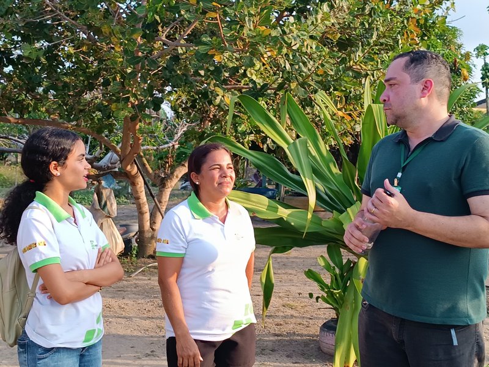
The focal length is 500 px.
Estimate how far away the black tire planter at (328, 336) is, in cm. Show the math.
Edges: (331, 318), (327, 354)
Actual size ~ 27.7 cm
Size in the image = sqrt((331 - 327)**2 + (354 - 318)**2) = 36 px
Distance = focal length * actual size / size in the image = 500 * 27.7 / 36 = 384.7 cm
